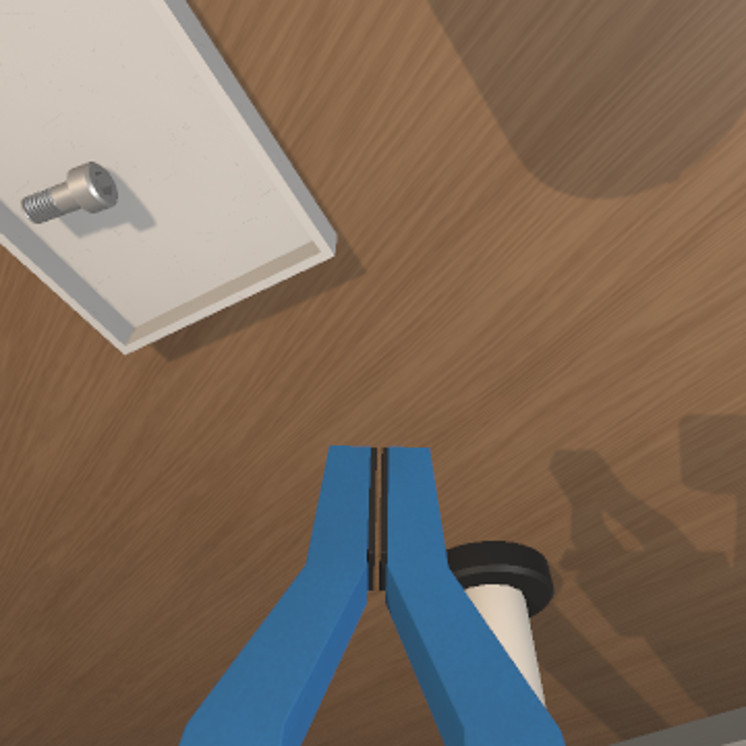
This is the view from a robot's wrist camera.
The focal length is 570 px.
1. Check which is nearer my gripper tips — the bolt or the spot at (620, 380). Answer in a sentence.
Between the bolt and the spot at (620, 380), the end effector is closest to the bolt.
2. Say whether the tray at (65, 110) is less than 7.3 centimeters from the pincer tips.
No
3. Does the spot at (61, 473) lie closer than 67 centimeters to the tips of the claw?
Yes
